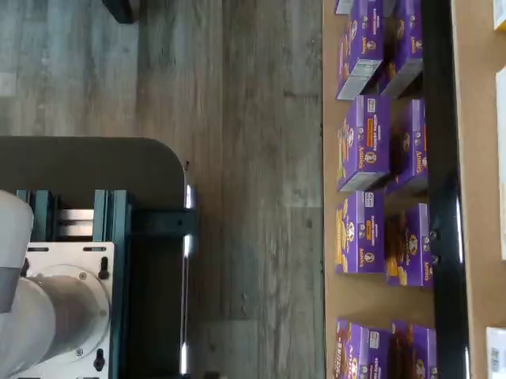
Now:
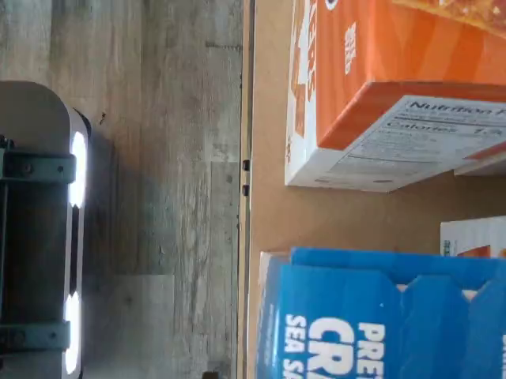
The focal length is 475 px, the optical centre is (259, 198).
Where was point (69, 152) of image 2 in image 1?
[184, 206]
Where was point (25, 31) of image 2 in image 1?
[113, 85]
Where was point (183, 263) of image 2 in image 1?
[266, 309]
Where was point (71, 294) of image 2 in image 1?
[182, 346]
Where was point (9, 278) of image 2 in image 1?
[129, 330]
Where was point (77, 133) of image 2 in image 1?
[187, 187]
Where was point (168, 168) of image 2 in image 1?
[249, 214]
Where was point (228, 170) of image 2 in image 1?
[308, 216]
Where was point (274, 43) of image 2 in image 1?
[477, 121]
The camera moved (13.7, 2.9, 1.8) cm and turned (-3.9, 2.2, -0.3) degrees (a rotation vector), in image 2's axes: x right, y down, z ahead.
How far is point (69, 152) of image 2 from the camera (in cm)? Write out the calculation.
In image 1: (184, 206)
Lens distortion: small
With the camera's turn undone = (184, 206) rotated by (3.9, -2.2, 0.3) degrees = (165, 173)
Disparity in x = 165 − 69 = 96 px
Pixels from centre = 165 − 259 = -94 px
Depth = (focal length × move right − pixels from centre × move ahead) / disparity = (475 × 13.7 − (-94) × 1.8) / 96 = (6507.5 − (-169.2)) / 96 = 6676.7 / 96 = 69.5 cm
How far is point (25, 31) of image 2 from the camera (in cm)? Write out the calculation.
In image 1: (113, 85)
Lens distortion: small
With the camera's turn undone = (113, 85) rotated by (3.9, -2.2, 0.3) degrees = (90, 48)
Disparity in x = 90 − 25 = 65 px
Pixels from centre = 90 − 259 = -169 px
Depth = (focal length × move right − pixels from centre × move ahead) / disparity = (475 × 13.7 − (-169) × 1.8) / 65 = (6507.5 − (-304.2)) / 65 = 6811.7 / 65 = 104.8 cm
